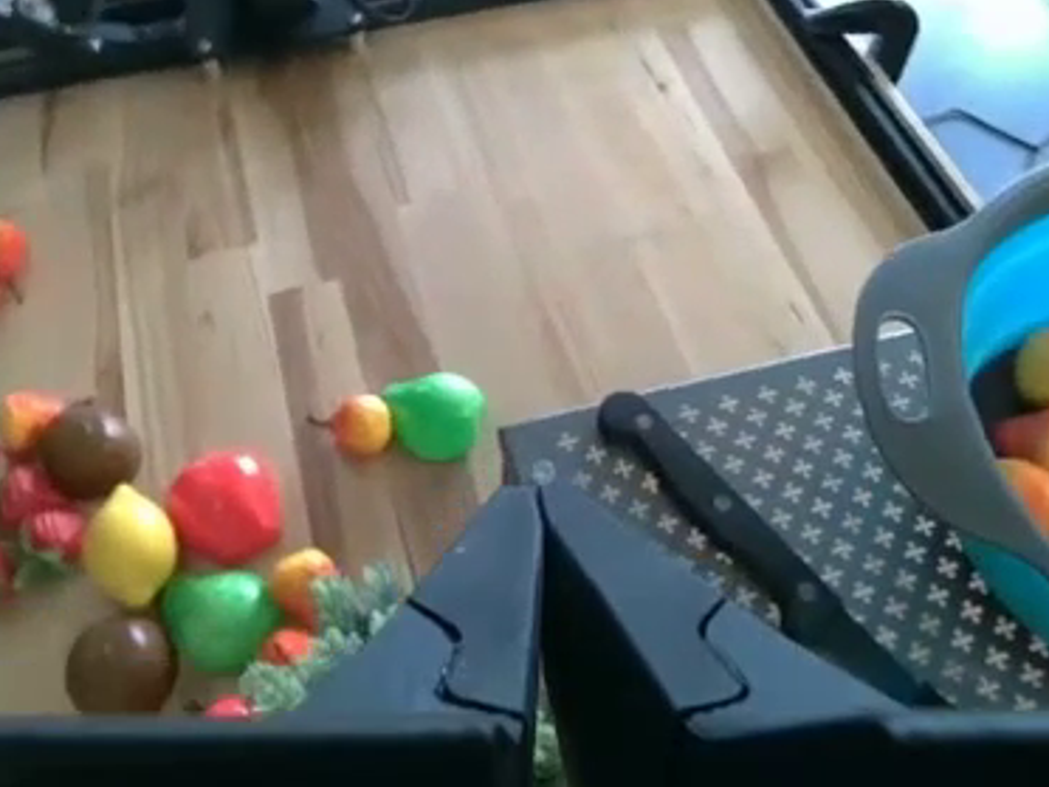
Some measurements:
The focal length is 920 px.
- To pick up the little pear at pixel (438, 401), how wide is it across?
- about 4.9 cm
